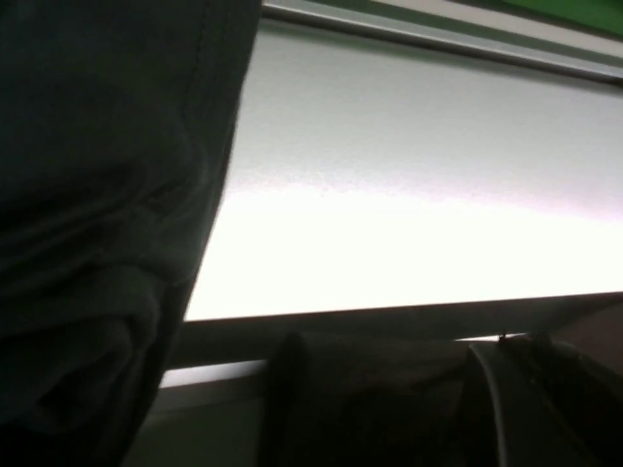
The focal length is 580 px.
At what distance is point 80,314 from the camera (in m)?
0.091

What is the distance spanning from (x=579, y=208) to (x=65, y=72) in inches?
7.88

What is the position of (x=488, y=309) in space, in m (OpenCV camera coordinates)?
(0.060, 0.026, 0.200)

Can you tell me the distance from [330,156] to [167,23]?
7.0 cm

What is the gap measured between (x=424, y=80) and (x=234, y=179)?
0.080m

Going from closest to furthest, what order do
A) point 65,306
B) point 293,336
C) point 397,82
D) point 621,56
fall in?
point 65,306 < point 293,336 < point 397,82 < point 621,56

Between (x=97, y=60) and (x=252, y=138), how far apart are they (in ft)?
0.223

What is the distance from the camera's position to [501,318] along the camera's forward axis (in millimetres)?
202

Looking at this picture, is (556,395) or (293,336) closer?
(556,395)

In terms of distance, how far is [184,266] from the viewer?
0.113 meters

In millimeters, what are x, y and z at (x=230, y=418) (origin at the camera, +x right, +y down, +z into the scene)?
(-21, 48, 151)

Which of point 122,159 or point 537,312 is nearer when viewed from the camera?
point 122,159

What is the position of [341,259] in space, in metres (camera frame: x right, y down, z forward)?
(0.009, 0.008, 0.173)

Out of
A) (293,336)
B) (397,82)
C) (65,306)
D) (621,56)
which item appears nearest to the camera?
(65,306)

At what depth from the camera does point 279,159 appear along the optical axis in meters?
0.166

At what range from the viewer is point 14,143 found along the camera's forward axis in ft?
0.282

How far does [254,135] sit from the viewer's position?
163mm

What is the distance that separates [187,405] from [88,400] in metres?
0.039

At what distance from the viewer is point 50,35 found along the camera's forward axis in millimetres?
91

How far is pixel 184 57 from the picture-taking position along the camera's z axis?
121 millimetres

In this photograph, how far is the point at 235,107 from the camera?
13.8 cm

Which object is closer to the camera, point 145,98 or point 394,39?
point 145,98

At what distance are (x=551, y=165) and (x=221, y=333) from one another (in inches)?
5.76
